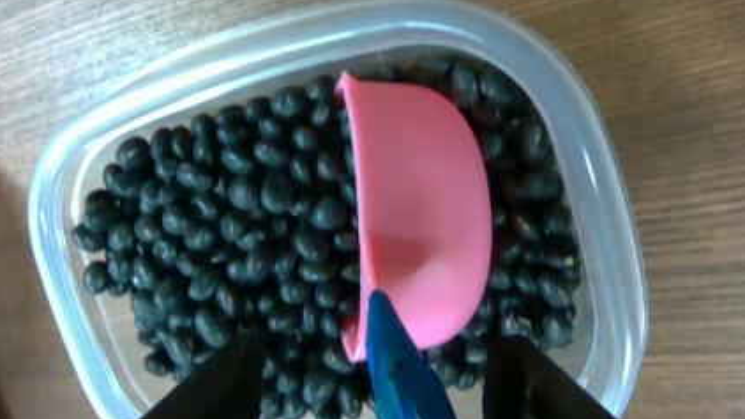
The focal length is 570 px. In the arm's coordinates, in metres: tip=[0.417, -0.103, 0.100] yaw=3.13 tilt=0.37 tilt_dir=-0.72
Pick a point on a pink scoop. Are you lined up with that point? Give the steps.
Pink scoop: at (424, 216)
Where the gripper would land: (426, 278)
Error right in the image ≈ -0.001 m
Error up in the image ≈ 0.013 m
Image right, in the arm's axes = (cos(yaw), sin(yaw)) = (cos(3.13), sin(3.13)) = (-1.000, 0.012)
Image up, in the arm's axes = (-sin(yaw), cos(yaw)) = (-0.012, -1.000)
Move = error right * image right + error up * image up = -0.001 * (-1.000, 0.012) + 0.013 * (-0.012, -1.000) = (0.001, -0.013) m
Target = tip + move = (0.417, -0.103) + (0.001, -0.013) = (0.418, -0.116) m
Distance to move = sqrt(0.001^2 + (-0.013)^2) = 0.013 m
Lined up (within 0.02 m)? 0.013 < 0.02, so yes
